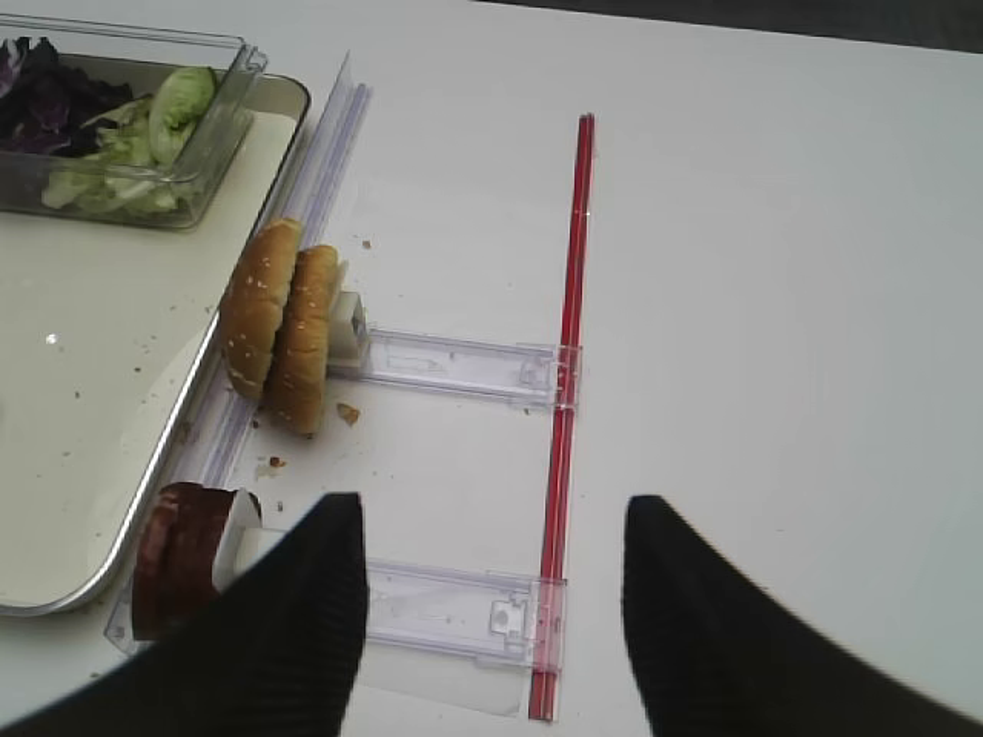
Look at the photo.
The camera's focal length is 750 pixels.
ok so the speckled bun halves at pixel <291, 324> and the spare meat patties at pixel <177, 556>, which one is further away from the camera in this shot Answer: That's the speckled bun halves.
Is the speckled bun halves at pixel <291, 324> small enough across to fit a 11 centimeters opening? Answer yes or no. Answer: Yes
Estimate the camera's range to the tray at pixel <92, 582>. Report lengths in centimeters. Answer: Looks like 31.3 centimeters.
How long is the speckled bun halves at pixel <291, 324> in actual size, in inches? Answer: Around 3.5 inches long.
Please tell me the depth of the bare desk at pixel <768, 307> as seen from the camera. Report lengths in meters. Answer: Roughly 0.439 meters.
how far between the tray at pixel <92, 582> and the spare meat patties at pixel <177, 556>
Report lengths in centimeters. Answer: They're about 6.1 centimeters apart.
